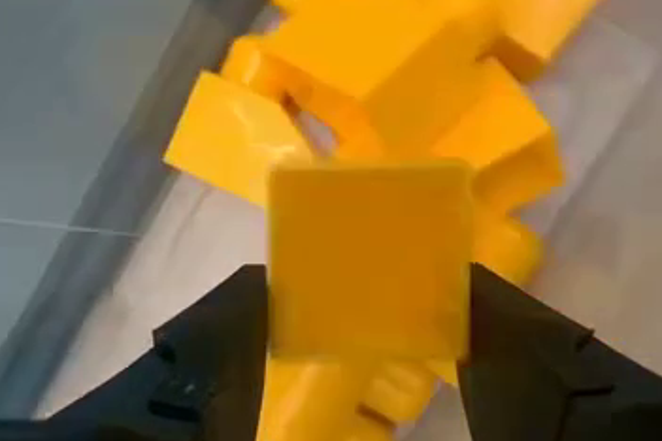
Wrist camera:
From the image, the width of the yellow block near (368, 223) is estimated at 30 millimeters.
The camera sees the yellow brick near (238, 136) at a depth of 223 millimeters.
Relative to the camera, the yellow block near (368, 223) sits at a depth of 91 millimeters.
